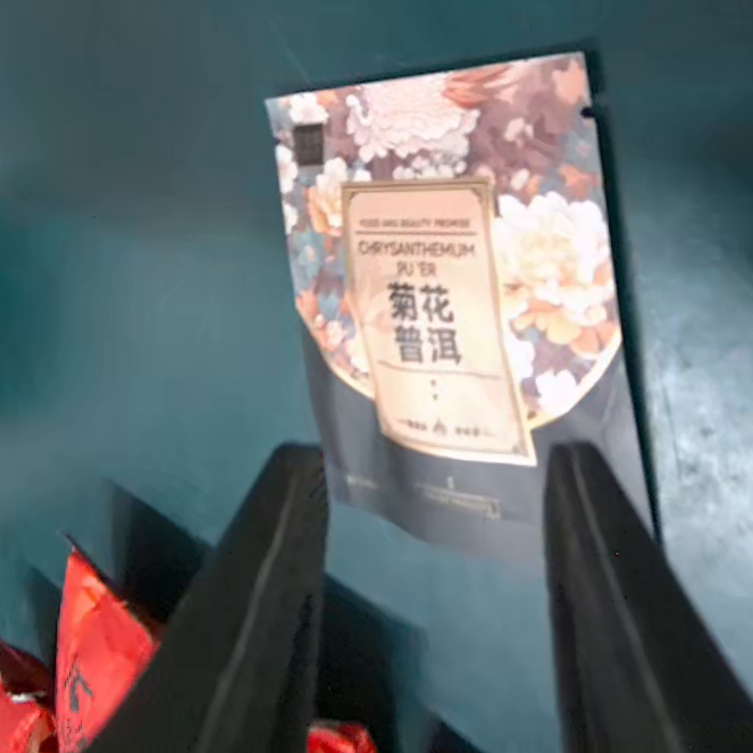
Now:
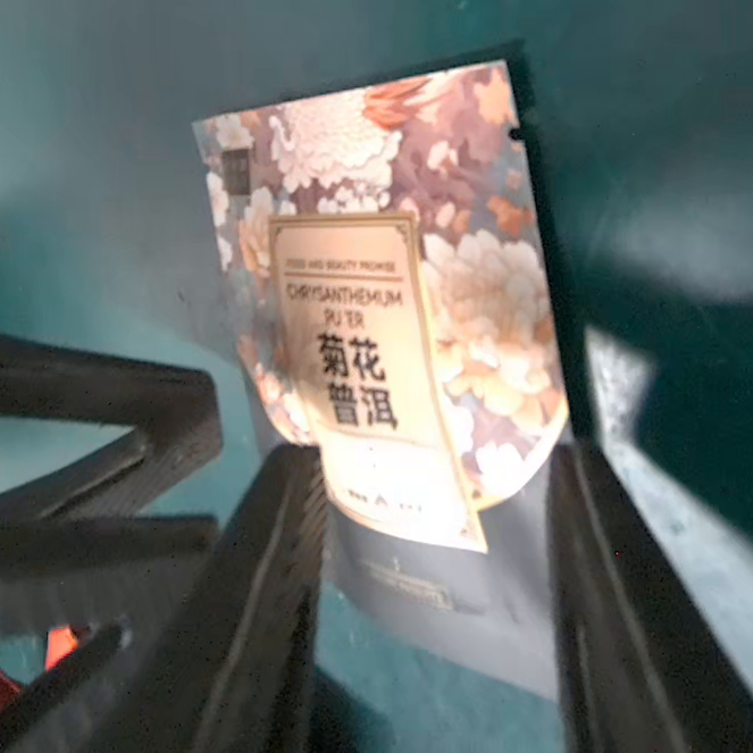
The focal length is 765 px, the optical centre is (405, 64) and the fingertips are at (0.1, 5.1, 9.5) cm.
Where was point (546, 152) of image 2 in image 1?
[614, 127]
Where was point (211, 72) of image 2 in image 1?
[277, 58]
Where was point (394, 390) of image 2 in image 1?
[461, 329]
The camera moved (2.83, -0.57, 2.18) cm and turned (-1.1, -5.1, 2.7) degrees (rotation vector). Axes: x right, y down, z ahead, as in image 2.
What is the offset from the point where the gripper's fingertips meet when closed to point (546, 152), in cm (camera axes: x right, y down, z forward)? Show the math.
Match in image 1: (614, 127)
Lens distortion: small
Corrected for the turn = (614, 127) rotated by (1.1, 5.1, -2.7) degrees = (691, 102)
Shift in x = 691 - 546 = 145 px
Pixels from centre = 691 - 405 = 286 px
Depth = (focal length * move right - pixels from centre * move ahead) / shift = (765 * 2.83 - 286 * 2.18) / 145 = (2164.95 - 623.48) / 145 = 1541.47 / 145 = 10.6 cm
Right of the camera = (x - centre x) * depth / focal length = (546 - 405) * 10.6 / 765 = 2.0 cm
Down from the camera = (y - centre y) * depth / focal length = (152 - 64) * 10.6 / 765 = 1.2 cm
From the fingertips = (right, down, depth) - fingertips = (2.0, 1.2, 10.6) - (0.1, 5.1, 9.5) = (1.9, -3.9, 1.1) cm
Would closing now pinch that exact spot? no
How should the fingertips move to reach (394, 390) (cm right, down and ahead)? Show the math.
Match in image 1: (461, 329)
Lens distortion: small
Corrected for the turn = (461, 329) rotated by (1.1, 5.1, -2.7) degrees = (542, 311)
Shift in x = 542 - 394 = 148 px
Pixels from centre = 542 - 405 = 137 px
Depth = (focal length * move right - pixels from centre * move ahead) / shift = (765 * 2.83 - 137 * 2.18) / 148 = (2164.95 - 298.66) / 148 = 1866.29 / 148 = 12.6 cm
Right of the camera ~ -0.2 cm
Down from the camera ~ 5.0 cm
From the fingertips = (right, down, depth) - fingertips = (-0.2, 5.0, 12.6) - (0.1, 5.1, 9.5) = (-0.3, -0.1, 3.1) cm
Would closing now pinch that exact spot? no
